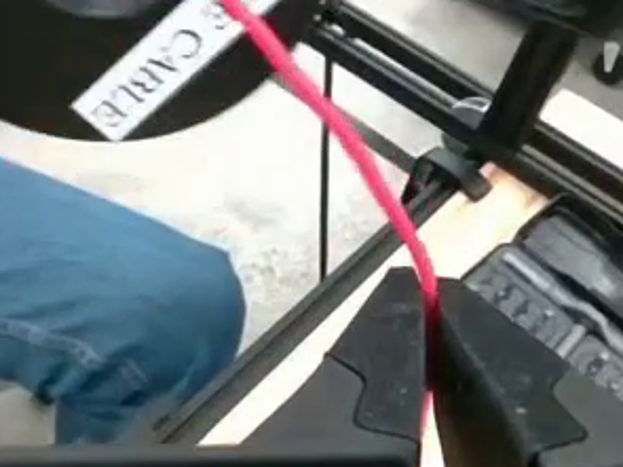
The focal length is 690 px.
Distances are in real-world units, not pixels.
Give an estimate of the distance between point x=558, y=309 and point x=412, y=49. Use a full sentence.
In the real scene, point x=558, y=309 and point x=412, y=49 are separated by 11.9 inches, point to point.

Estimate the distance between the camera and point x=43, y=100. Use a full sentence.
As far as I can tell, point x=43, y=100 is 4.2 inches from the camera.

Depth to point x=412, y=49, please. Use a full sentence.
The camera sees point x=412, y=49 at a depth of 25.2 inches.

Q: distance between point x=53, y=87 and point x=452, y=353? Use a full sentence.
Measured point to point, point x=53, y=87 and point x=452, y=353 are 2.8 inches apart.

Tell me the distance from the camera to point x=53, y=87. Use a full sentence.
Along the camera's viewing axis, point x=53, y=87 is 4.1 inches out.

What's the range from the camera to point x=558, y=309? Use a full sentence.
The picture puts point x=558, y=309 at a depth of 17.8 inches.

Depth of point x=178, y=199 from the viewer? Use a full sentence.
Relative to the camera, point x=178, y=199 sits at a depth of 59.2 inches.

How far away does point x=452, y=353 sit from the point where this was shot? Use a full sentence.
The range from the camera to point x=452, y=353 is 3.3 inches.

